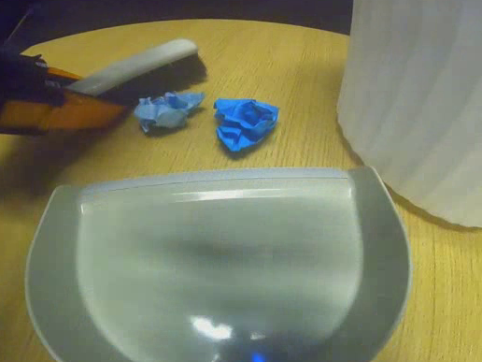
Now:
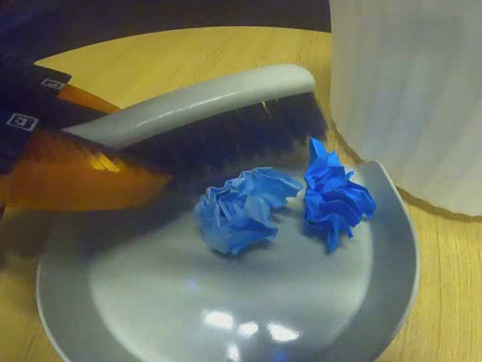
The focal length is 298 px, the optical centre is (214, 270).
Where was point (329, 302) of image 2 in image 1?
[323, 303]
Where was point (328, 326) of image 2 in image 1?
[322, 326]
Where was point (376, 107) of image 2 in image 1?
[388, 116]
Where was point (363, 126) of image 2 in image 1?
[372, 133]
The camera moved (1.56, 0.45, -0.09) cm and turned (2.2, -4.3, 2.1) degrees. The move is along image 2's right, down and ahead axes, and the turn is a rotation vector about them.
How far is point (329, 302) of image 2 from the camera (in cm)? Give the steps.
Match in image 1: (323, 303)
Lens distortion: too large to triangulate
Depth ≈ 14.9 cm
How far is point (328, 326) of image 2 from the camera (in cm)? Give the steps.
Match in image 1: (322, 326)
Lens distortion: too large to triangulate
Depth ≈ 14.4 cm
